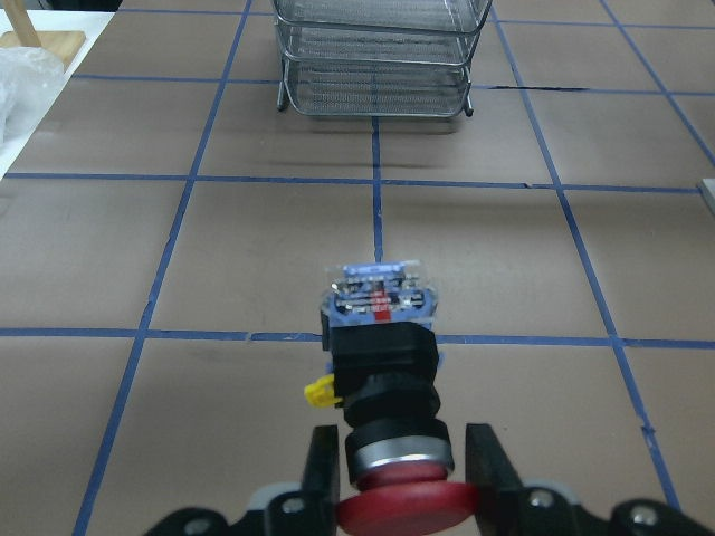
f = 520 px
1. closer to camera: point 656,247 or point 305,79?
point 656,247
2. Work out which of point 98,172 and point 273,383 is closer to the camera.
point 273,383
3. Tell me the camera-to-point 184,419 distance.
18.1 inches
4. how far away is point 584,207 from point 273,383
17.6 inches
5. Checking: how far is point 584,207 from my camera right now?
25.9 inches
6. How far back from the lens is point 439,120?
30.4 inches
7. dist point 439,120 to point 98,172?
18.8 inches
